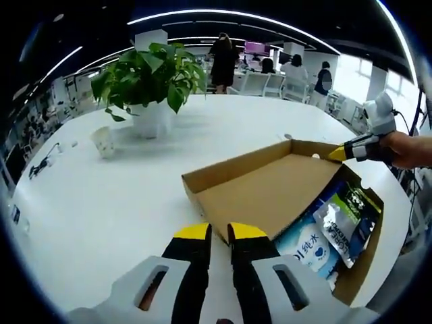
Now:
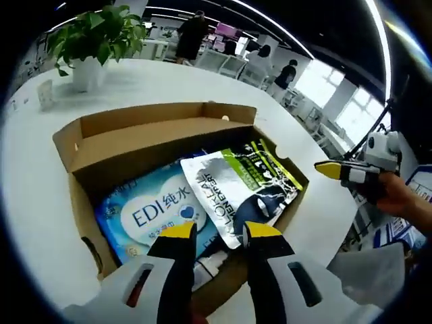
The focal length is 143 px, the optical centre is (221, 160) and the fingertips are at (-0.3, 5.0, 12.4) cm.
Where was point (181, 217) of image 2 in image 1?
[316, 256]
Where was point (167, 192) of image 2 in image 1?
[304, 241]
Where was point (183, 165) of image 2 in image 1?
[315, 216]
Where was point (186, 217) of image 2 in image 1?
[318, 255]
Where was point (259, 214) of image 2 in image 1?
[360, 240]
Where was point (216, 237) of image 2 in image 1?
[336, 264]
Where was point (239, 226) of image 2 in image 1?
[352, 251]
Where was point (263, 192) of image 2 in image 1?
[361, 222]
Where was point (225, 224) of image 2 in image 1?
[344, 253]
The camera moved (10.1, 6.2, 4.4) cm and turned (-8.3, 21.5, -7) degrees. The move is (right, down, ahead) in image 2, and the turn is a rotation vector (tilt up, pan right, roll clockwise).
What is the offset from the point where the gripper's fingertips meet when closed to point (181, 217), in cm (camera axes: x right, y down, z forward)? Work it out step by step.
Match in image 1: (316, 256)
Lens distortion: too large to triangulate
Depth by eye ~ 14.8 cm
Right of the camera ~ -4.4 cm
Down from the camera ~ 6.3 cm
Offset = (right, down, depth) - fingertips = (-4.4, 6.3, 14.8) - (-0.3, 5.0, 12.4) = (-4.1, 1.3, 2.4) cm
Between the fingers? no
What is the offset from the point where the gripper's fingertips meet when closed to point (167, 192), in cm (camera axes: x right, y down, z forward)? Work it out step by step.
Match in image 1: (304, 241)
Lens distortion: too large to triangulate
Depth by eye ~ 15.7 cm
Right of the camera ~ -6.4 cm
Down from the camera ~ 3.7 cm
Offset = (right, down, depth) - fingertips = (-6.4, 3.7, 15.7) - (-0.3, 5.0, 12.4) = (-6.1, -1.3, 3.3) cm
Between the fingers? no
